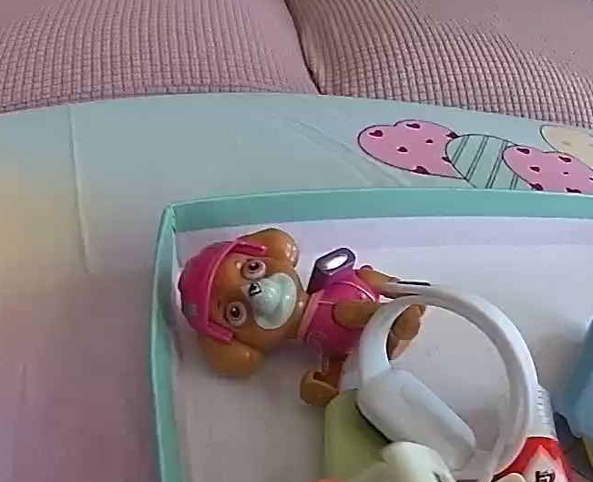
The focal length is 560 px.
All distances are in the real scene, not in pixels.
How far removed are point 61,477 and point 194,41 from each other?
0.346 metres

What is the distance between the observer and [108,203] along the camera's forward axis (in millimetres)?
247

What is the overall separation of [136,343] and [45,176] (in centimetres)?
11.8

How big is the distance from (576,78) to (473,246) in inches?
12.32

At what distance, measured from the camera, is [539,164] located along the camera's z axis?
0.307 meters

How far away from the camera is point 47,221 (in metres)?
0.236

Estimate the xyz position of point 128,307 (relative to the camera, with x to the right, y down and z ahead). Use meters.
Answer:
(-0.064, 0.023, 0.205)

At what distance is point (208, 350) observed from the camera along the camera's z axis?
17.8cm

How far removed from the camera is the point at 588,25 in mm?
585

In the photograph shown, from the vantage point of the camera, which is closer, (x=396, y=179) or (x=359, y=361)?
(x=359, y=361)

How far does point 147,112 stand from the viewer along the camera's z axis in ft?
1.017

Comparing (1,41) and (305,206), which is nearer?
(305,206)

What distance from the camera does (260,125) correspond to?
11.98 inches

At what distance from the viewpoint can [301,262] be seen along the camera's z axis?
0.221 meters

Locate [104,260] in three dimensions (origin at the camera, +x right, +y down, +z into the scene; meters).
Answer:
(-0.079, 0.005, 0.221)

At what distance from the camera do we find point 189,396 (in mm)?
174

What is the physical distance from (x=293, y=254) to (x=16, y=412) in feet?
0.359

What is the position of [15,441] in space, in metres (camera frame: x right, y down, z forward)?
(-0.096, 0.060, 0.162)

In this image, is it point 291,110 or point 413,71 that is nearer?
point 291,110

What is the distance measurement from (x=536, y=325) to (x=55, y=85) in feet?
1.124

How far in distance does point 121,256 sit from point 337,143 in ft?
0.429

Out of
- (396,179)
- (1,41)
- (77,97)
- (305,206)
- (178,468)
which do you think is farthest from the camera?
(1,41)

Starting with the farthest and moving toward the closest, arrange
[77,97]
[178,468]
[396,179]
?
[77,97] > [396,179] > [178,468]
